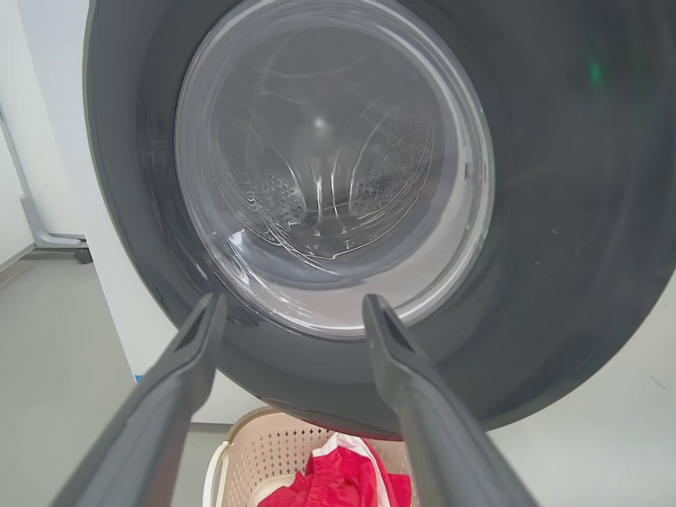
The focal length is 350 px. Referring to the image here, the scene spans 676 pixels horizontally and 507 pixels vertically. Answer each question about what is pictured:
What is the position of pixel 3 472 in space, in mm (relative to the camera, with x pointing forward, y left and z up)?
(378, 442, -290)

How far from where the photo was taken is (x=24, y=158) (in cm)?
82.6

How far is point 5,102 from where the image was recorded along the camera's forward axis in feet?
2.470

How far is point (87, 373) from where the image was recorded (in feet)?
1.807

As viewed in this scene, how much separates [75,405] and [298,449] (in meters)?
0.372

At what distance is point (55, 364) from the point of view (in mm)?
546

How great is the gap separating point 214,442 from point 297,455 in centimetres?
12.4

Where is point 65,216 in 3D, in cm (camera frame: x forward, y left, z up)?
(90.7, 78.6, 10.9)

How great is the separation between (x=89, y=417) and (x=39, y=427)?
6.6 centimetres

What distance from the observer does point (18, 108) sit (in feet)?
2.512

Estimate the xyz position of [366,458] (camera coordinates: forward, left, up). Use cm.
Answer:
(44.7, -3.8, -27.2)

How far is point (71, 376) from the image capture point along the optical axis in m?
0.537

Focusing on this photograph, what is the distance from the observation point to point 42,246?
89.9 centimetres

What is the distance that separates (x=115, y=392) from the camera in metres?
0.536

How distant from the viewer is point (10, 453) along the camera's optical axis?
400 millimetres

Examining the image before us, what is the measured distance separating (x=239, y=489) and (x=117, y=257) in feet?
1.160
